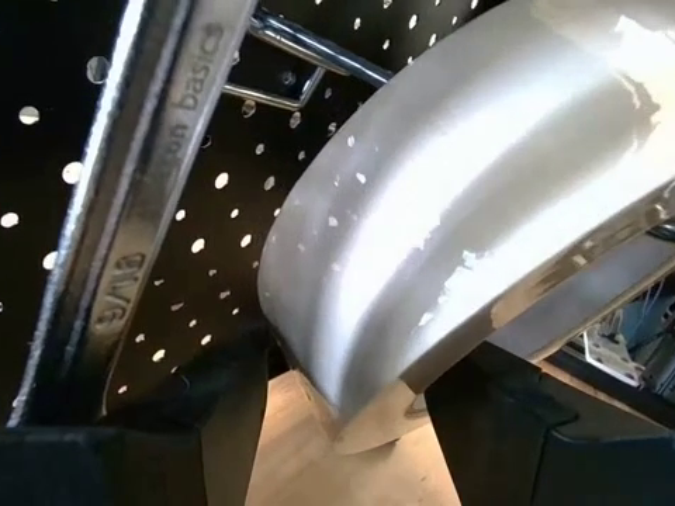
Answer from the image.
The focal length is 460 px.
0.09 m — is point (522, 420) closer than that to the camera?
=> yes
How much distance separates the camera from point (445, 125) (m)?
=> 0.063 m
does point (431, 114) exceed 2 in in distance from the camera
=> yes
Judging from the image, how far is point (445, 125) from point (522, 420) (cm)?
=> 4.3 cm
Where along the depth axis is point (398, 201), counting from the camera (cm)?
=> 6.4 cm
